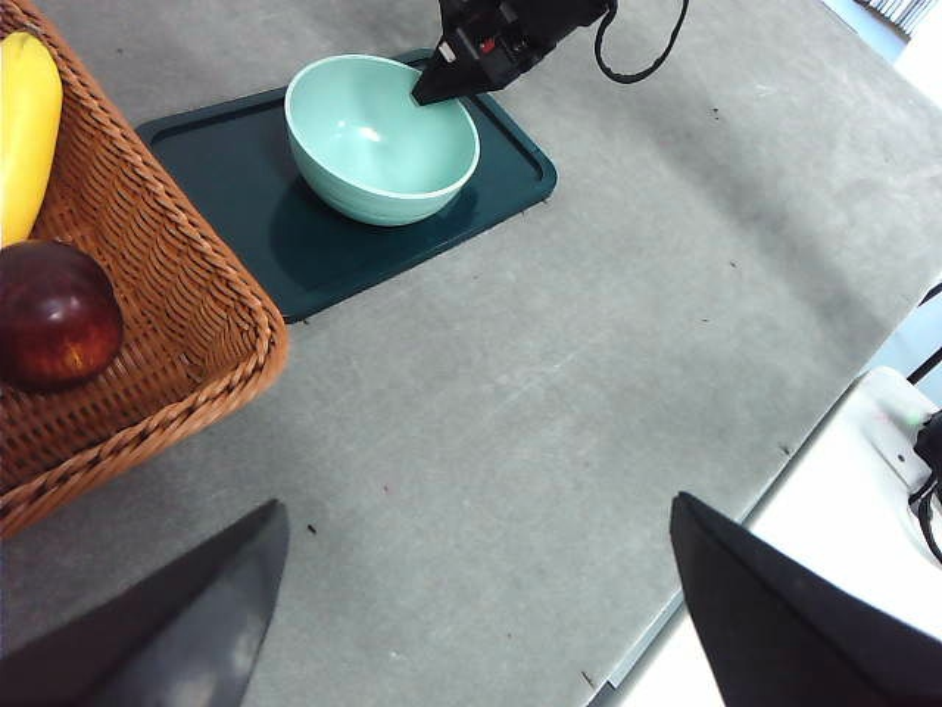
1. To get the banana farther from the gripper, should someone slide it left or right in the camera image?
Left
2. From the camera's view, which side of the gripper, right or left, is opposite the side the banana is on?
Right
3. Which side, left or right, should the arm veer to avoid clipping the red apple?
Right
4. If you stood in front of the camera facing into its lens, which hand would be on the side of the tray @ (312, 257): right or left?
Right
5. Pushing it toward the image centre, which direction does the red apple go: left or right?
Right
